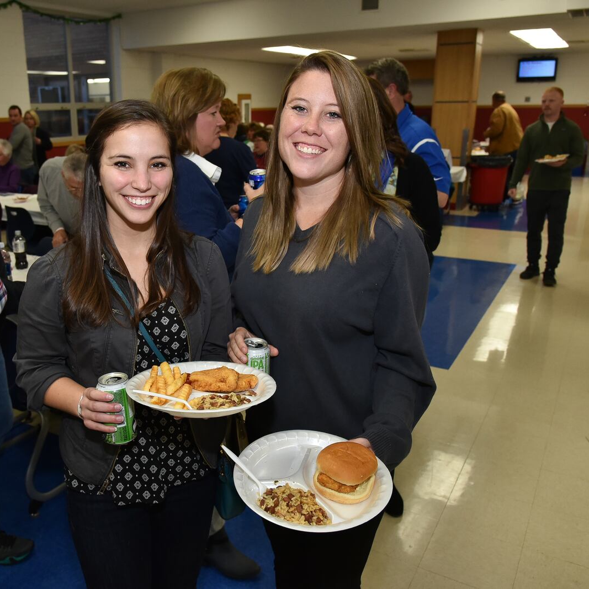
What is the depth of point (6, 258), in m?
2.79
